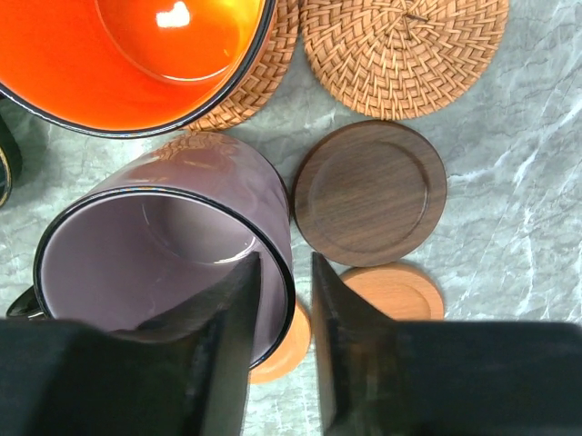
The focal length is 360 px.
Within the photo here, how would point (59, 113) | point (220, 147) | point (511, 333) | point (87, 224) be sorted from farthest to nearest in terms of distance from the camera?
1. point (220, 147)
2. point (87, 224)
3. point (59, 113)
4. point (511, 333)

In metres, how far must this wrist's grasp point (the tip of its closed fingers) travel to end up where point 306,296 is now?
0.099

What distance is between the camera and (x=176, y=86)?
0.166m

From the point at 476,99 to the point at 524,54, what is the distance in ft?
0.101

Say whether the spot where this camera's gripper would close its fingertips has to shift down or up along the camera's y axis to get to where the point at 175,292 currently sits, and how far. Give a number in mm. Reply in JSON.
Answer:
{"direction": "down", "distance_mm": 21}

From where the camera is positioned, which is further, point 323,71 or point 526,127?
point 526,127

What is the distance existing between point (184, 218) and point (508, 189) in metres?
0.193

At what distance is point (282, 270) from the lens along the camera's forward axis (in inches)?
4.70

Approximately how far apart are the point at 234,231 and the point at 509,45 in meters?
0.176

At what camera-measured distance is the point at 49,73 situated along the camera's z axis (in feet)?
0.360

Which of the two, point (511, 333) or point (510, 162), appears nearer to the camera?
point (511, 333)

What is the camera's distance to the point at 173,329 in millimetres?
71

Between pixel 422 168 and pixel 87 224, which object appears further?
pixel 422 168

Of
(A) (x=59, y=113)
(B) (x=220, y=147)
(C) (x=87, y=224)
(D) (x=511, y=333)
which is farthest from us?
(B) (x=220, y=147)

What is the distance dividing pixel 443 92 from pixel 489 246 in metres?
0.108

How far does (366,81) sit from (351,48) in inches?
0.68

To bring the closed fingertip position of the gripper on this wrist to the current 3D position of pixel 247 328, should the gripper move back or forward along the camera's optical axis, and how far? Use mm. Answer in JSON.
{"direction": "back", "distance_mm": 36}

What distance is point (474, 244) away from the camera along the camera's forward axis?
0.229 meters

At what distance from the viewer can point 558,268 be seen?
239mm

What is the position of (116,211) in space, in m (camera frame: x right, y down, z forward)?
(-0.081, -0.002, 0.159)

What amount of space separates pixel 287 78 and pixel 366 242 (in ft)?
0.342

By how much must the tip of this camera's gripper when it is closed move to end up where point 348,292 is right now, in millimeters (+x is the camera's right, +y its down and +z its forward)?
(19, 3, -50)

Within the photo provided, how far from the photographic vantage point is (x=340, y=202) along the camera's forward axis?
207 mm

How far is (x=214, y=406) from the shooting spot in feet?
0.236

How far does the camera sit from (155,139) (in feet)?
0.637

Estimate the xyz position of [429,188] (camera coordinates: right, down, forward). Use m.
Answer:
(0.075, -0.016, 0.205)

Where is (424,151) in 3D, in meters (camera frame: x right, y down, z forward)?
(0.069, -0.036, 0.195)
